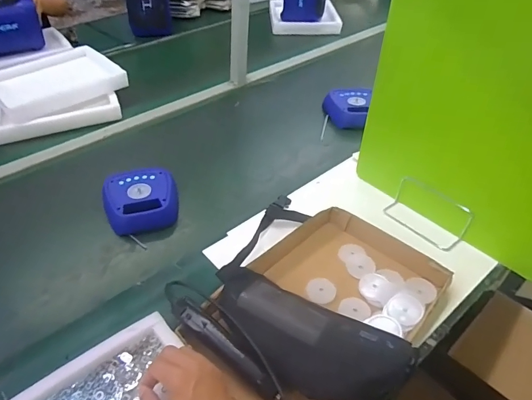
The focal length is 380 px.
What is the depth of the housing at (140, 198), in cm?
84.1
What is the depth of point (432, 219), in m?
0.725
